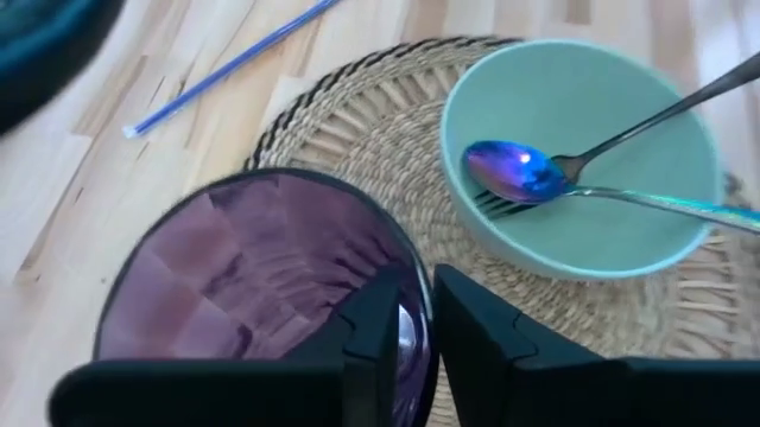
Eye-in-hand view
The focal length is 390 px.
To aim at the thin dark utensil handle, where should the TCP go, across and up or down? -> 182 mm right, 57 mm up
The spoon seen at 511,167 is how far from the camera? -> Approximately 240 mm
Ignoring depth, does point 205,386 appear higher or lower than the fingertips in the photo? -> Lower
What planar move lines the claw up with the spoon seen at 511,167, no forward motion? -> 70 mm right, 2 mm up
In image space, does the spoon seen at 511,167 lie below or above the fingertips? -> Above
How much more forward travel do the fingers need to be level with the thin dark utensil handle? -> Approximately 126 mm
